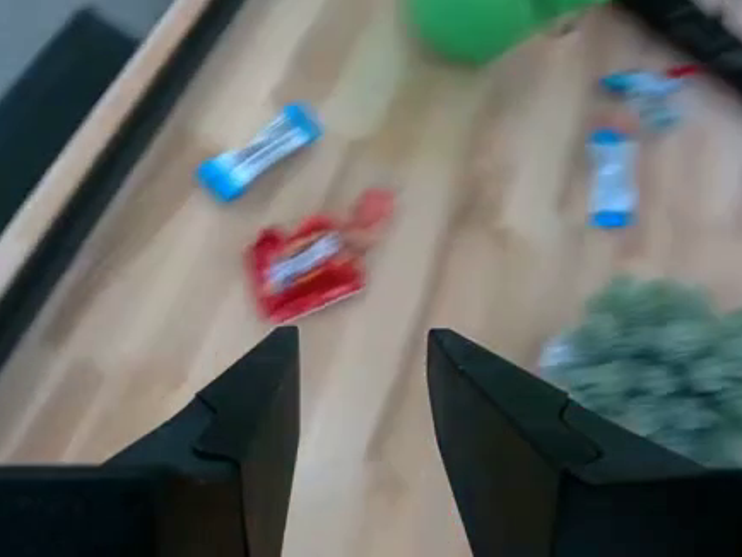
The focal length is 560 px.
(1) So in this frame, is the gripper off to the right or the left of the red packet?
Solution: right
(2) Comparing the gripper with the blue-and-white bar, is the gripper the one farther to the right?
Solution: Yep.
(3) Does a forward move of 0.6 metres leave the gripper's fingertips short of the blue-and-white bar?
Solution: Nope.
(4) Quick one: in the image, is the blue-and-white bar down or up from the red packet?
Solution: up
